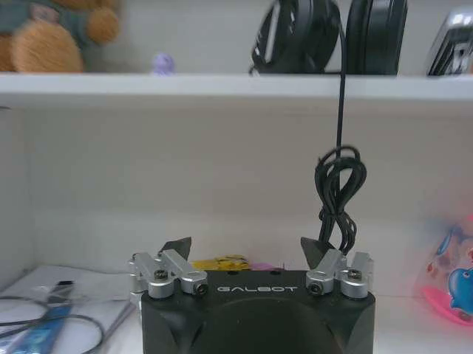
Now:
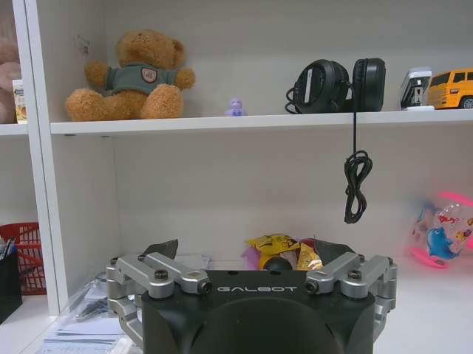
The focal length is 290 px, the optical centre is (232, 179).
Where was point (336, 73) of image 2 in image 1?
[317, 7]
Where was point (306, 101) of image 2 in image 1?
[268, 58]
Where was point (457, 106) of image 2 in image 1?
out of view
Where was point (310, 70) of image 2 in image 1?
[278, 7]
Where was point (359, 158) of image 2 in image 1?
[344, 159]
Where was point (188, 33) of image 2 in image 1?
out of view
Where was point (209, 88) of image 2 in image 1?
[153, 47]
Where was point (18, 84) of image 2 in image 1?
out of view
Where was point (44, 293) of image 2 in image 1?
out of view
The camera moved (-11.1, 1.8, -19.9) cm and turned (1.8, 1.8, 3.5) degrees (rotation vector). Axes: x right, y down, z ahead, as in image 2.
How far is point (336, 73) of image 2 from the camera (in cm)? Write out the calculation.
Same point in image 1: (317, 7)
Lens distortion: small
With the camera's turn undone = (317, 7) rotated by (-1.8, -1.8, -3.5) degrees = (296, 16)
Shift in y = 16 - 73 = -57 px
Pixels from centre = 16 - 179 = -163 px
Depth = (focal length · move down - pixels from centre · move ahead) / shift = (290 · 1.8 - (-163) · (-19.9)) / (-57) = (522 - 3243.7) / (-57) = -2721.7 / (-57) = 47.7 cm
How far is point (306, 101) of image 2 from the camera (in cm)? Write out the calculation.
Same point in image 1: (268, 58)
Lens distortion: small
With the camera's turn undone = (268, 58) rotated by (-1.8, -1.8, -3.5) degrees = (251, 67)
Shift in x = 251 - 306 = -55 px
Pixels from centre = 251 - 232 = 19 px
Depth = (focal length · move right - pixels from centre · move ahead) / shift = (290 · (-11.1) - 19 · (-19.9)) / (-55) = (-3219 - (-378.1)) / (-55) = -2840.9 / (-55) = 51.7 cm
